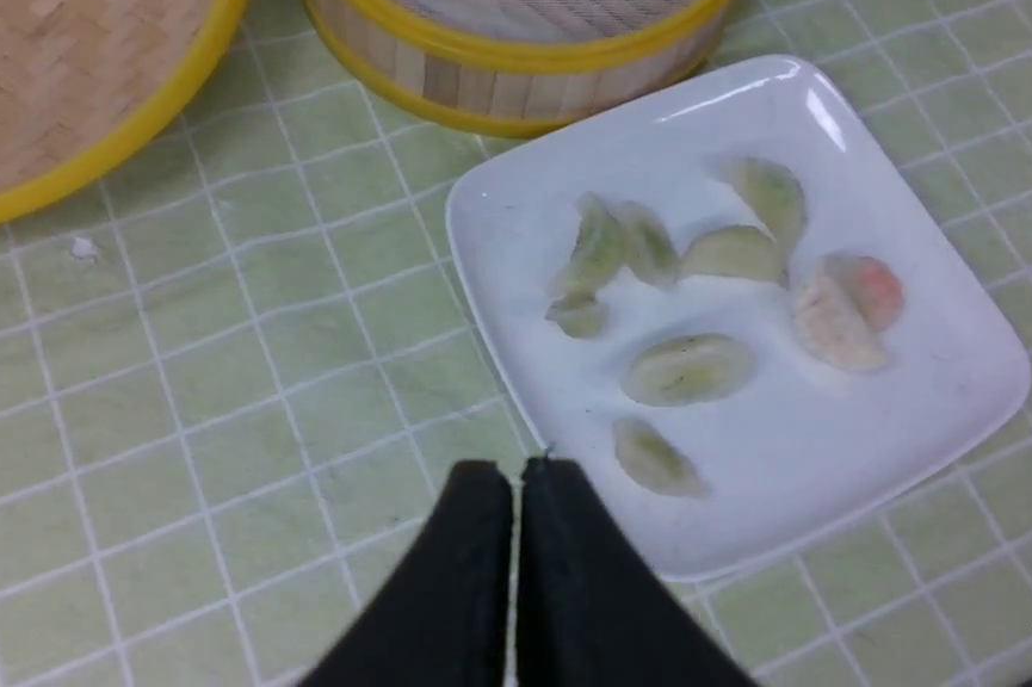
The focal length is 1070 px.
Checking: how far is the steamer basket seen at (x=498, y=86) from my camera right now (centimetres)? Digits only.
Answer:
54.1
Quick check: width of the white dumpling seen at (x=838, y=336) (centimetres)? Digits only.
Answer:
3.1
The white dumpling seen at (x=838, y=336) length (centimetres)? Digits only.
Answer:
4.8
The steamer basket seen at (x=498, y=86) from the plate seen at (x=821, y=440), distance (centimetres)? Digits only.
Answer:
23.4
